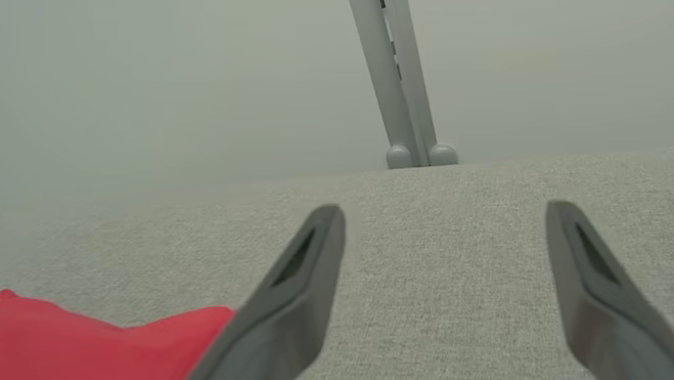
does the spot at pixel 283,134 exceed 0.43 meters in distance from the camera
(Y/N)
Y
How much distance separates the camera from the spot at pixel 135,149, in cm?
94.4 centimeters
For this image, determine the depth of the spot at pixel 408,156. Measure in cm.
76.1 centimeters
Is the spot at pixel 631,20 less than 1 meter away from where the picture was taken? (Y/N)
Y
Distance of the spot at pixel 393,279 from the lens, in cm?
29.5 centimeters
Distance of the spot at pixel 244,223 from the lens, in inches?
16.3 inches
